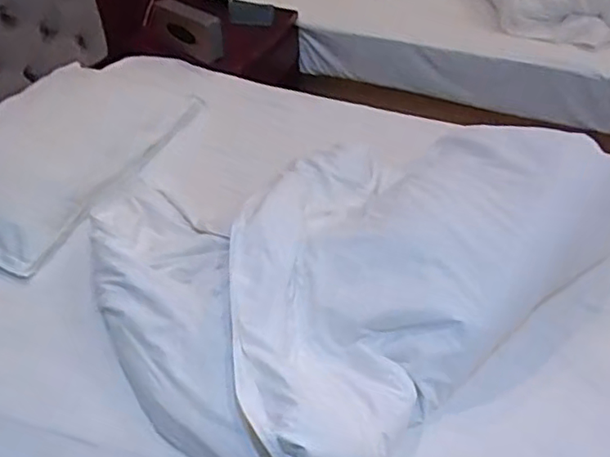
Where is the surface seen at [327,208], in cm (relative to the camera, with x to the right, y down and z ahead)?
(6.3, -4.5, 147.2)

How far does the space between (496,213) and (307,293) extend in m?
0.452

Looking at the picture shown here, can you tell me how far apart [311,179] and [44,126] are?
789 mm

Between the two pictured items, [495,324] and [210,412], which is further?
[495,324]

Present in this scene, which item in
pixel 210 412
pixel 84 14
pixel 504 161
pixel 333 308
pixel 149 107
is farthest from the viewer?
pixel 84 14

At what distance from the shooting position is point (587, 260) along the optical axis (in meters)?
1.252

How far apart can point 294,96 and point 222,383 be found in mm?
1359

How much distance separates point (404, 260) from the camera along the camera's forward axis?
1116 millimetres

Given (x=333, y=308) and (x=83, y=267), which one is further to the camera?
(x=83, y=267)

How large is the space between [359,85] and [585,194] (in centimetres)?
158.0

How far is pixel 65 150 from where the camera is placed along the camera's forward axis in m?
1.673

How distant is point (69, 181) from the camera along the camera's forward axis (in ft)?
5.298

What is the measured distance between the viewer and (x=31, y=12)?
6.310ft

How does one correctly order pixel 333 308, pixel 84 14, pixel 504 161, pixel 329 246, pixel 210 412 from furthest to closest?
pixel 84 14
pixel 504 161
pixel 329 246
pixel 333 308
pixel 210 412

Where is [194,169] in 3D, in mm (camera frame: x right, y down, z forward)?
(-301, -157, 1646)

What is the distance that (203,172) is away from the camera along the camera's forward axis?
165.1cm

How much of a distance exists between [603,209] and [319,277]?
2.318ft

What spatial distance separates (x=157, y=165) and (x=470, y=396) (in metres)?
1.067

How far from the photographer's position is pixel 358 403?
0.933 metres

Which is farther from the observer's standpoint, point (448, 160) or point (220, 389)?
point (448, 160)

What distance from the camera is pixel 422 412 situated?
3.246 ft

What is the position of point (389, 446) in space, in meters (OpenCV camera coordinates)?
(0.145, 0.368, 0.926)

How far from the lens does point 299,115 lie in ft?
6.803
